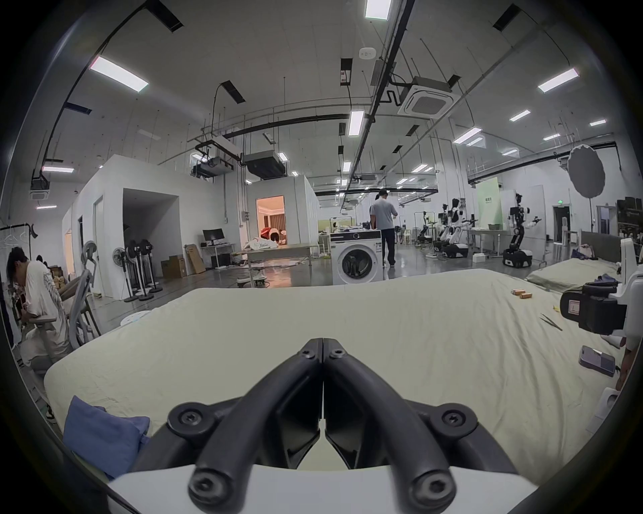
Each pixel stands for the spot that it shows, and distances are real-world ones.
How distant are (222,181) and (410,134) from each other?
8.136 metres

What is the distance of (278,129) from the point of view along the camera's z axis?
20.775ft

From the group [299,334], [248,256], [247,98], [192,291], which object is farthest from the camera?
[247,98]

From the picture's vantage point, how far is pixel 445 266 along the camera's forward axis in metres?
3.523

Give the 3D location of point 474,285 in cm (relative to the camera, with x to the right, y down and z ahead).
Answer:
(75.6, 14.0, 73.9)

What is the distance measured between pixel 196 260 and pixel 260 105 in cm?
528.1

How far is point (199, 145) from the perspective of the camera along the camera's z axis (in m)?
3.950

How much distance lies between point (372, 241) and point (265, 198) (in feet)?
19.483

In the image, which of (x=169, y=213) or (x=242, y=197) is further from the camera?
(x=242, y=197)

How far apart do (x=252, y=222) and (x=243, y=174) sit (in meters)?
1.909

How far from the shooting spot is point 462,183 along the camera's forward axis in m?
5.507

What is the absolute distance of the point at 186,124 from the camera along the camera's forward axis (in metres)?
4.447

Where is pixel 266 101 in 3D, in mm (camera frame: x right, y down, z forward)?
(-1748, -4914, 4485)

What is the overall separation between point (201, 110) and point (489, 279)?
24.869ft

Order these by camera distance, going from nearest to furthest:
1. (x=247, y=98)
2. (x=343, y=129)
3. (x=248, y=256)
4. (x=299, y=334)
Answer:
(x=299, y=334), (x=248, y=256), (x=247, y=98), (x=343, y=129)

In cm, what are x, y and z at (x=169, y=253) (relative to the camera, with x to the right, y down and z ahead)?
(-451.3, -10.9, 445.6)

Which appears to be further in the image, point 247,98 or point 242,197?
point 242,197

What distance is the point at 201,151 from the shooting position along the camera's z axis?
4.389 m

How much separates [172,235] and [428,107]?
704.0 cm

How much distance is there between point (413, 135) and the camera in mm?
6885

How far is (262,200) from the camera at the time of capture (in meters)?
7.217

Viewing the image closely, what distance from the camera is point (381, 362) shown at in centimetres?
38.4

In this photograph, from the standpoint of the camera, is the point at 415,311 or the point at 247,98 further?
the point at 247,98
